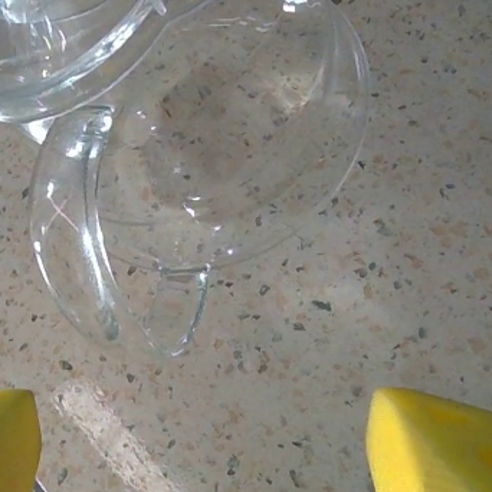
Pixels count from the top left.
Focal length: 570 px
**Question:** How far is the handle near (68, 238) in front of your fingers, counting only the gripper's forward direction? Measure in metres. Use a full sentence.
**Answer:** Moving straight along its axis, the tool tip reaches the level of the handle near (68, 238) after 0.111 metres.

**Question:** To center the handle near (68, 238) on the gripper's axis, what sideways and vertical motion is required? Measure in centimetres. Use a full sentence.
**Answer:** To center the handle near (68, 238) on the tool axis, the gripper moves 4.7 centimetres to the left and 2.8 centimetres down.

